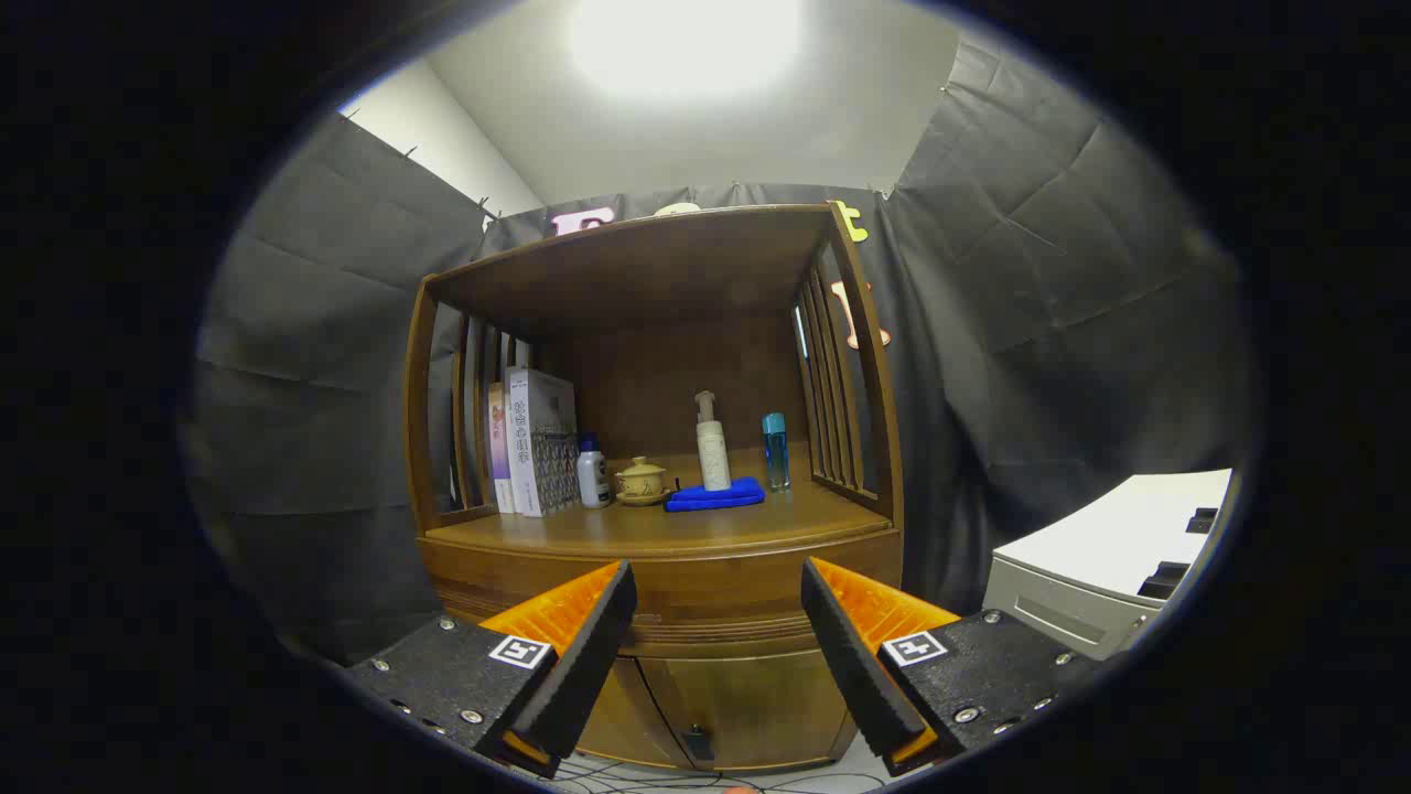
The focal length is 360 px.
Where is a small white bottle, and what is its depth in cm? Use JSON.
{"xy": [708, 428], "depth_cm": 60.0}
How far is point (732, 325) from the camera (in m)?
0.701
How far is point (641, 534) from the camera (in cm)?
37.3
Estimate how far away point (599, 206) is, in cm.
141.1
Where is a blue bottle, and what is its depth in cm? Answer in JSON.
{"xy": [776, 444], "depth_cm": 58.3}
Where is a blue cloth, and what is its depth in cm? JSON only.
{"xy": [746, 494], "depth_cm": 50.1}
